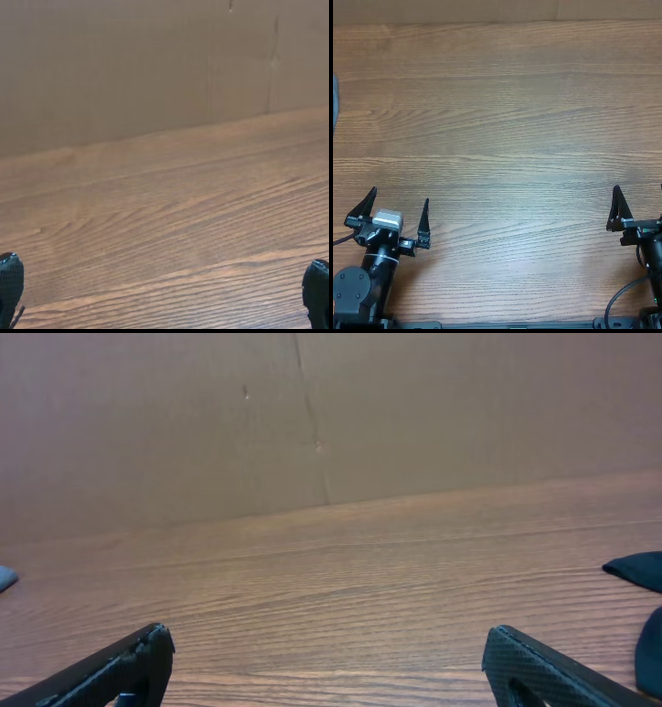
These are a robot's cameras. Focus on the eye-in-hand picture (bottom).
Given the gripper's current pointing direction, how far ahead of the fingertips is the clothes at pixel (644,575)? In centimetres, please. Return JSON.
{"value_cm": 20.6}
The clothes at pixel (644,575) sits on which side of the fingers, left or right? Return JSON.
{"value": "right"}
